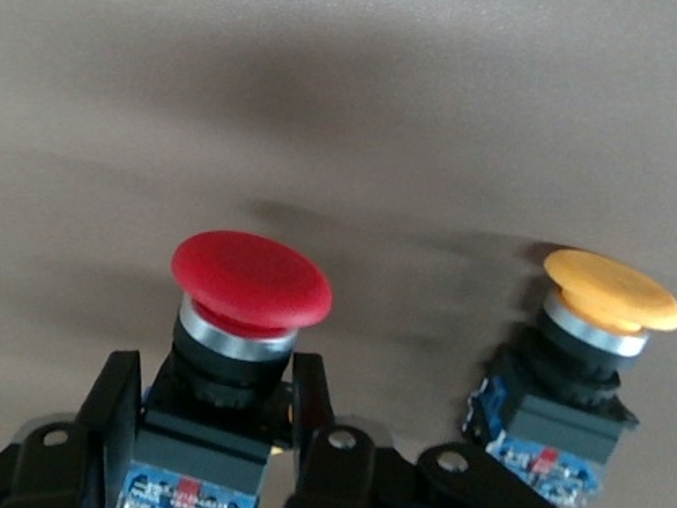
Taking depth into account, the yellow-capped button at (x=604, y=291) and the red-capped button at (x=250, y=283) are 4.1 inches apart.
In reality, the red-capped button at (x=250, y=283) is 1.7 inches wide.
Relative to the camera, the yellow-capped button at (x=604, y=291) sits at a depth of 7.0 inches.
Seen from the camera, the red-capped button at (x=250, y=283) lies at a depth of 6.1 inches.
